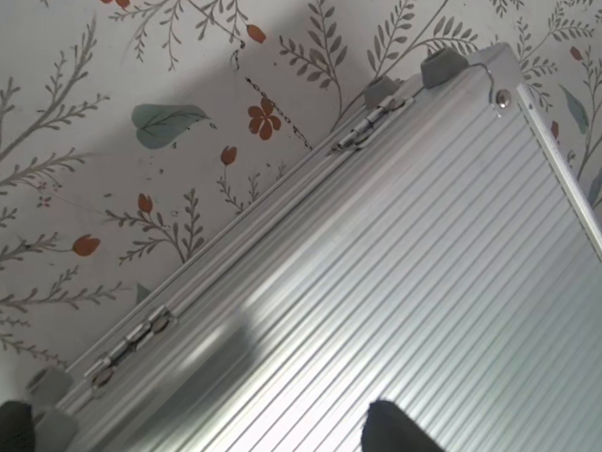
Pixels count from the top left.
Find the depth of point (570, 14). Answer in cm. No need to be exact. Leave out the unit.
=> 29
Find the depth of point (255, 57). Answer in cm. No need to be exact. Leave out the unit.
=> 19
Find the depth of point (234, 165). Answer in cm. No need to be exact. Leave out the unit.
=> 18
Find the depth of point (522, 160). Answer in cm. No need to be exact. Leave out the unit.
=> 18
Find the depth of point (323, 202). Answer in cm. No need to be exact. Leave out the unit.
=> 14
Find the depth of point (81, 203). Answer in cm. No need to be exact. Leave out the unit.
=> 15
